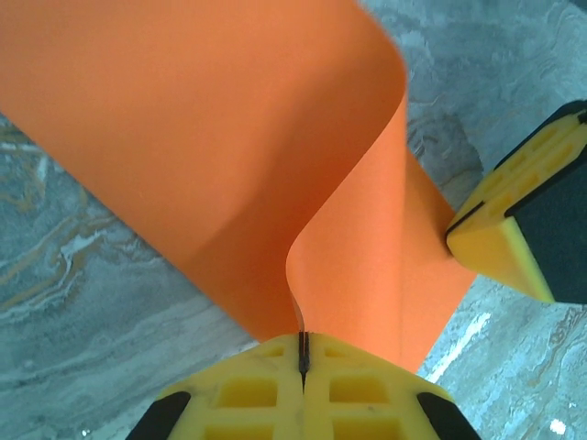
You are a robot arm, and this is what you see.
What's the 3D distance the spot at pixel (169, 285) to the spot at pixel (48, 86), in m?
Around 0.062 m.
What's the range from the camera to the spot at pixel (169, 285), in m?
Around 0.106 m.
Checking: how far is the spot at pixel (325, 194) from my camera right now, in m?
Around 0.128 m.
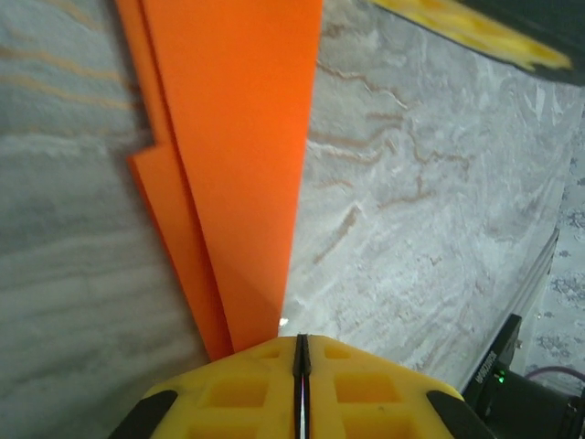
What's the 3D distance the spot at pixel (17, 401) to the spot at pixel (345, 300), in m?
Around 0.090 m.
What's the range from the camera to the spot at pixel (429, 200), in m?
Around 0.154 m.
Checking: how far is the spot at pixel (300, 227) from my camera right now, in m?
Around 0.096 m.
